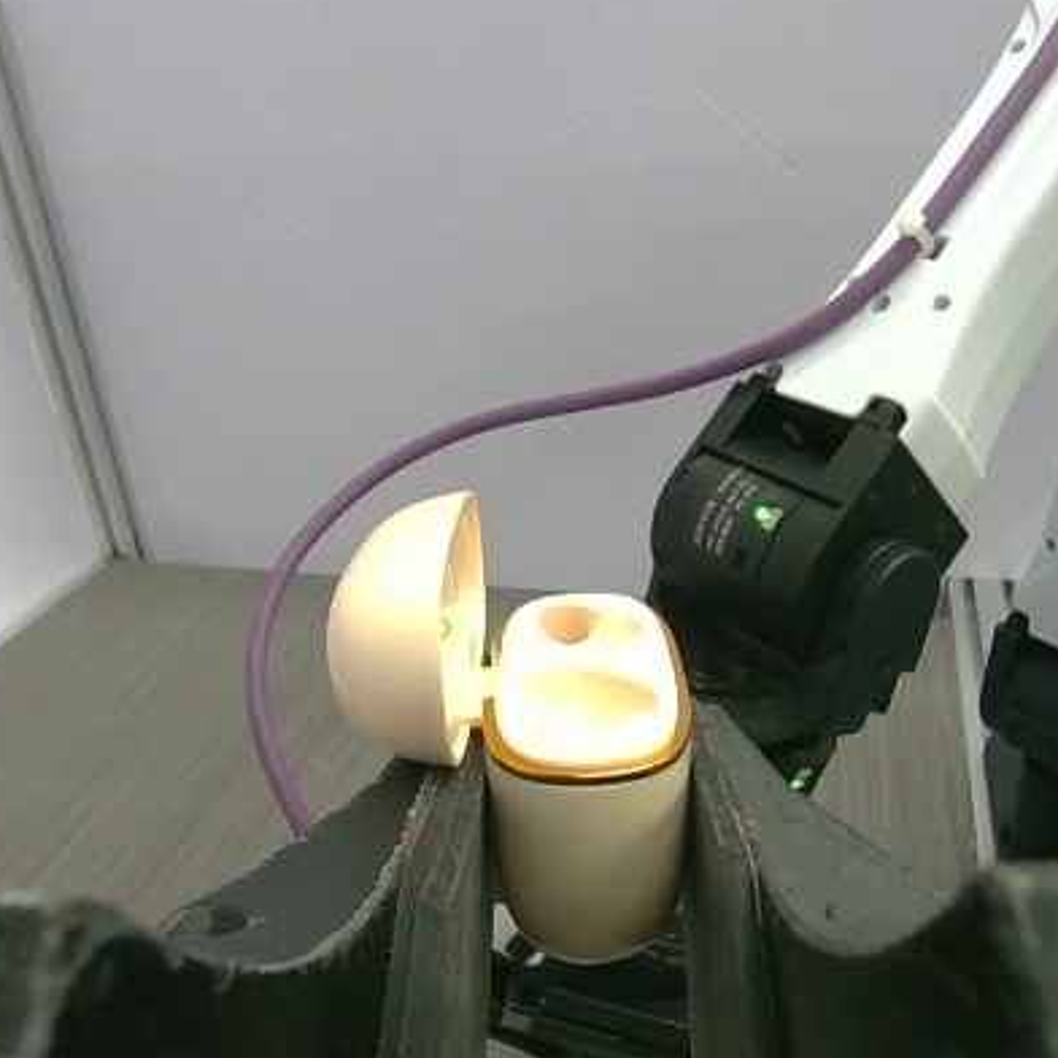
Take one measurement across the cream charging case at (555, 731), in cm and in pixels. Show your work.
Actual size: about 5.0 cm
Endpoints: (384, 522), (678, 881)
Apparent size = sqrt((678 - 384)^2 + (881 - 522)^2) = 464 px
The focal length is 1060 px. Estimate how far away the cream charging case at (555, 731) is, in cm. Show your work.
Depth = focal length * actual size / apparent size = 1060 * 5.0 / 464 = 11.4 cm
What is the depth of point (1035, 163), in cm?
30.4
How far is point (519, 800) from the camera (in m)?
0.109
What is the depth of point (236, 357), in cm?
85.4
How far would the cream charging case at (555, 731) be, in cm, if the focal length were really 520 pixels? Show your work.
Depth = focal length * actual size / apparent size = 520 * 5.0 / 464 = 5.6 cm
